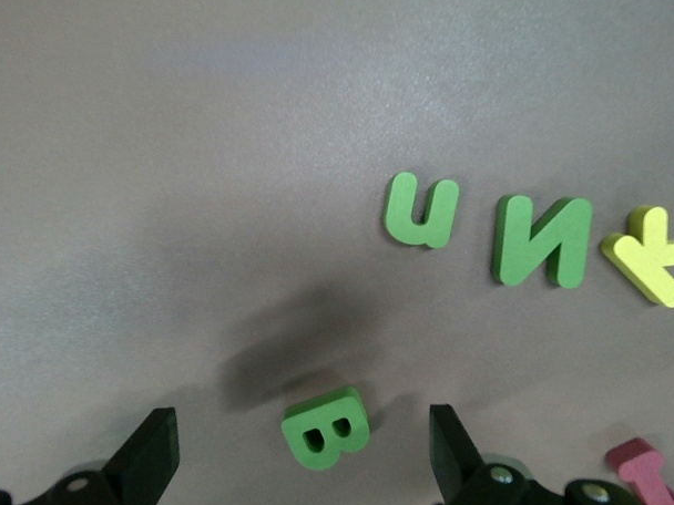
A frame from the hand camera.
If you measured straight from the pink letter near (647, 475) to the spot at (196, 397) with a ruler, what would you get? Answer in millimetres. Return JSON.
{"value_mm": 161}

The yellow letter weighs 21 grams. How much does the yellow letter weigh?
The yellow letter weighs 21 grams.

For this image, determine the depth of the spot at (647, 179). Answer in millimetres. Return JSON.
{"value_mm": 139}

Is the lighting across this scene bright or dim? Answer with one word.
Dim

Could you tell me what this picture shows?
Several chunky green, yellow and pink letters lie scattered on a plain grey surface, with two black gripper fingers reaching in from the bottom edge.

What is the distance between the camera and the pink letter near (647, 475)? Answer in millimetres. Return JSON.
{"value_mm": 150}

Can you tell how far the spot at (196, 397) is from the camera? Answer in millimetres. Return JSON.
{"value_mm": 150}

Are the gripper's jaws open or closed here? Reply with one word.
Open

